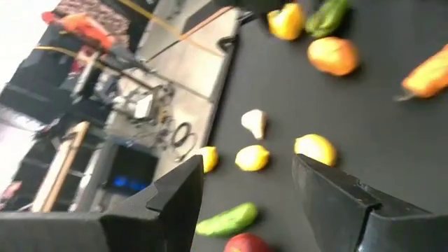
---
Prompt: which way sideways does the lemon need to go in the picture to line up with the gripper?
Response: Left

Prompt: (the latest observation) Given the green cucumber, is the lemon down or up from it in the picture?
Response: Up

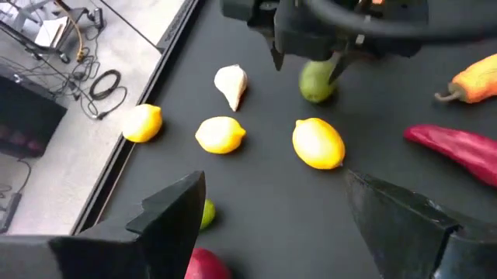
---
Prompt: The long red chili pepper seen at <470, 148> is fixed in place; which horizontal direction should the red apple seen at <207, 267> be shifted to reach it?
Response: Right

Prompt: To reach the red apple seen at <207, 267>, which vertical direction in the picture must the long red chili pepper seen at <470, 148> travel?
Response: Down

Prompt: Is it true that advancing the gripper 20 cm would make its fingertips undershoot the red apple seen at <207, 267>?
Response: No

